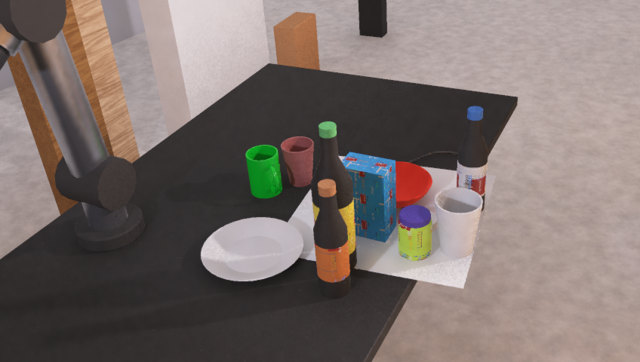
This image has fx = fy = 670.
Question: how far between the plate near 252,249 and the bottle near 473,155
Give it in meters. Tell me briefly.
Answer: It comes to 0.48 meters.

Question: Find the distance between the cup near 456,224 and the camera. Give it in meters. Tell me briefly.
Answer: It's 1.23 meters away.

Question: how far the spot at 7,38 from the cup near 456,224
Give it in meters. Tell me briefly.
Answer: Around 0.82 meters.

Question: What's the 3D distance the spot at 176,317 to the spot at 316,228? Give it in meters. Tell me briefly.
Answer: Around 0.31 meters.

